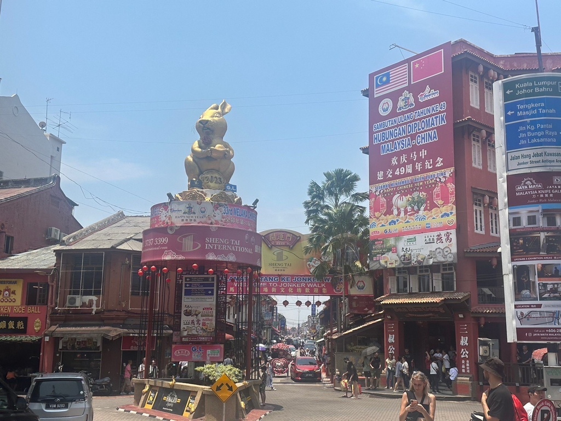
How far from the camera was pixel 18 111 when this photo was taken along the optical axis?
4275cm

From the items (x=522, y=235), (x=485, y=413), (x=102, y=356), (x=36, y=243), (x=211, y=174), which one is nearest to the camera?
(x=485, y=413)

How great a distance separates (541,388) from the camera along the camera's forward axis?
9.52 meters

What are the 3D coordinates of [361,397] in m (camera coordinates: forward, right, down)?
(26.55, 3.68, 8.51)

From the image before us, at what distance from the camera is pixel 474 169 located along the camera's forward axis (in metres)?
29.9

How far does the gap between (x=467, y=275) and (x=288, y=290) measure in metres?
12.9

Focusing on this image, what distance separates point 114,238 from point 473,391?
20.0 metres

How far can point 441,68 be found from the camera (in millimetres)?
29906

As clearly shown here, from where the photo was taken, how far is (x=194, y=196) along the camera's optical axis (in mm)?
23578

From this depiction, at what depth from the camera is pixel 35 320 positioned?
30.5 metres

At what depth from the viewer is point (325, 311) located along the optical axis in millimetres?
69312

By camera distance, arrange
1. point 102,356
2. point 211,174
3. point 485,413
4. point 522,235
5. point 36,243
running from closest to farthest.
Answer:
point 485,413 → point 522,235 → point 211,174 → point 102,356 → point 36,243

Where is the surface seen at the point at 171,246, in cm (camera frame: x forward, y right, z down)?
(2150, -403, 134)

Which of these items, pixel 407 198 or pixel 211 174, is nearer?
pixel 211 174

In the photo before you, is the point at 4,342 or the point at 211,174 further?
the point at 4,342

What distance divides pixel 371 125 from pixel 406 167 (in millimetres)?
3750

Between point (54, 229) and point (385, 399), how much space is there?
23980 millimetres

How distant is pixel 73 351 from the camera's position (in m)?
30.3

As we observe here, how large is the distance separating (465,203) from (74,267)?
2040cm

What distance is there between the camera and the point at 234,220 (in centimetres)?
2206

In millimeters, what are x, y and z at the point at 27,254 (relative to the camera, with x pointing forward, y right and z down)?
(34656, -15045, 2586)

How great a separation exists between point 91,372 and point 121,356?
1.70 m

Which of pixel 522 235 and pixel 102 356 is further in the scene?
pixel 102 356
